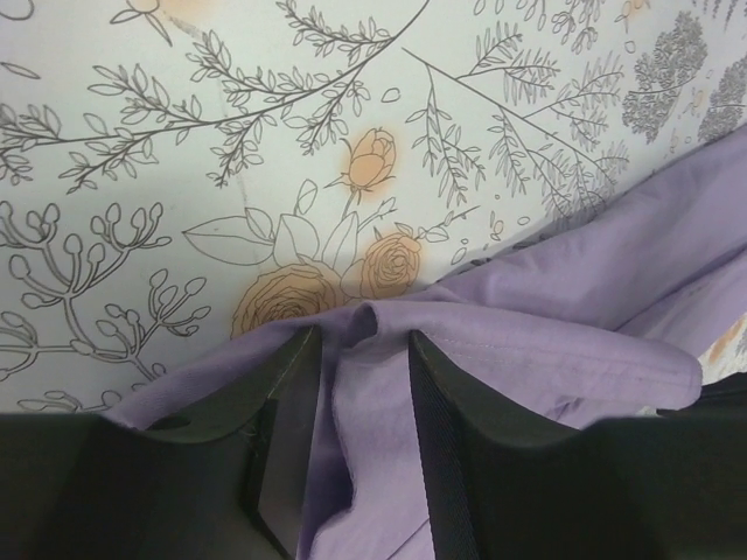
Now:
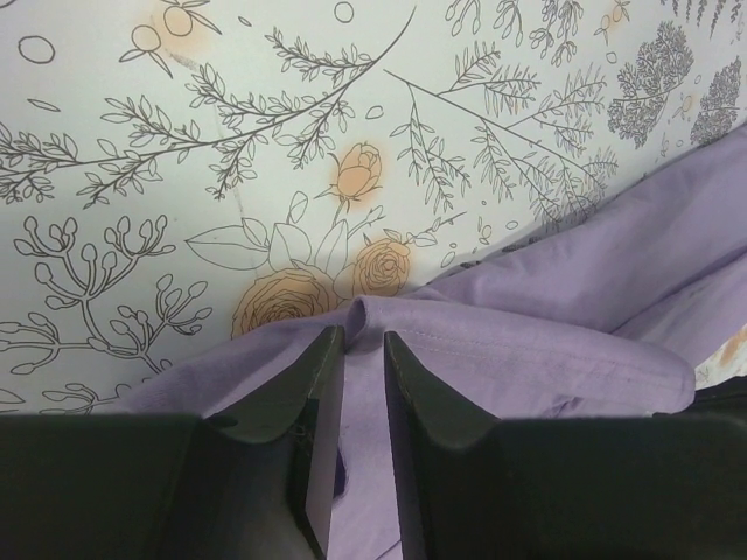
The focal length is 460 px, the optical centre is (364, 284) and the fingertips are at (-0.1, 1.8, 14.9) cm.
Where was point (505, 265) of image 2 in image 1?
[518, 263]
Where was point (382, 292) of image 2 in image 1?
[390, 289]
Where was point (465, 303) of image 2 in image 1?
[477, 303]
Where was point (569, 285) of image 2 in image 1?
[578, 283]
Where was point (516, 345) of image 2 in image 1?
[530, 348]
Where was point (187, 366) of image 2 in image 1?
[183, 372]
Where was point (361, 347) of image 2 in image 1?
[369, 350]
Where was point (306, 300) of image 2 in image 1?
[311, 298]
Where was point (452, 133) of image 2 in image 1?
[469, 121]
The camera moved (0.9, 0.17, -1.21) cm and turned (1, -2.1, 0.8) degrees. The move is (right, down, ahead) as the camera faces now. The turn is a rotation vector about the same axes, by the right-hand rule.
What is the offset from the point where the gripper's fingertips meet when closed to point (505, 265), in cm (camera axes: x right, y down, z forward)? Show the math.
In image 1: (518, 263)
Lens distortion: small
With the camera's turn undone = (518, 263) rotated by (-1, 2.1, -0.8) degrees = (537, 269)
Shift in x = 537 - 505 = 32 px
Pixels from centre = 537 - 364 = 173 px
Depth = (focal length · move right - pixels from centre · move ahead) / shift = (460 · 0.9 - 173 · (-1.21)) / 32 = (414 - (-209.33)) / 32 = 623.33 / 32 = 19.5 cm
Right of the camera = (x - centre x) · depth / focal length = (505 - 364) · 19.5 / 460 = 6.0 cm
Down from the camera = (y - centre y) · depth / focal length = (265 - 284) · 19.5 / 460 = -0.8 cm
From the fingertips = (right, down, depth) - fingertips = (6.0, -0.8, 19.5) - (-0.1, 1.8, 14.9) = (6.1, -2.6, 4.6) cm
Would the fingertips close on that exact spot? no
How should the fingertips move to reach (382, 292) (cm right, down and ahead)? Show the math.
In image 1: (390, 289)
Lens distortion: small
With the camera's turn undone = (390, 289) rotated by (-1, 2.1, -0.8) degrees = (407, 297)
Shift in x = 407 - 382 = 25 px
Pixels from centre = 407 - 364 = 43 px
Depth = (focal length · move right - pixels from centre · move ahead) / shift = (460 · 0.9 - 43 · (-1.21)) / 25 = (414 - (-52.03)) / 25 = 466.03 / 25 = 18.6 cm
Right of the camera = (x - centre x) · depth / focal length = (382 - 364) · 18.6 / 460 = 0.7 cm
Down from the camera = (y - centre y) · depth / focal length = (292 - 284) · 18.6 / 460 = 0.3 cm
From the fingertips = (right, down, depth) - fingertips = (0.7, 0.3, 18.6) - (-0.1, 1.8, 14.9) = (0.8, -1.5, 3.7) cm
Would the fingertips close on that exact spot? no
